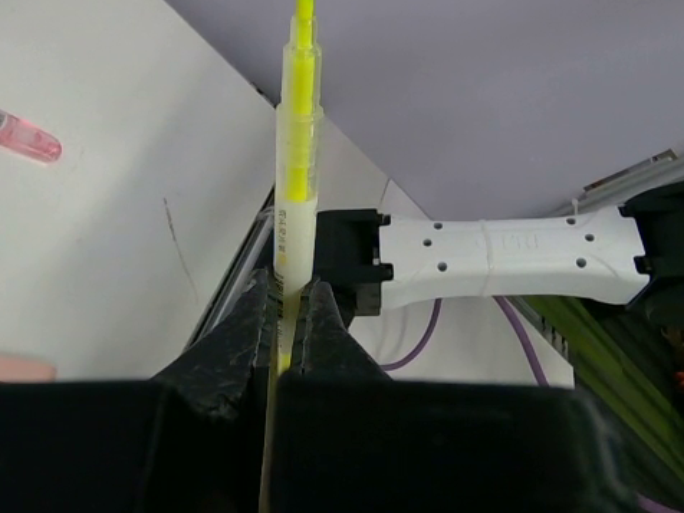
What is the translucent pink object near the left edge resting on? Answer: It is resting on a white surface.
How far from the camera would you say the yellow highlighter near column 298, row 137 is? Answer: 12.3 cm
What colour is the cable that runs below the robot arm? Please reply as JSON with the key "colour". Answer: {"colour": "purple"}
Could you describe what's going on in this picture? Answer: A black gripper is holding a slim pen-like object upright over a white surface. A white robot arm segment with black joints stretches off to the right, with a purple cable near it. Parts of two pinkish objects show at the left edge.
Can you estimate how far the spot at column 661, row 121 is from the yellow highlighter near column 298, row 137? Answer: 63.1 cm
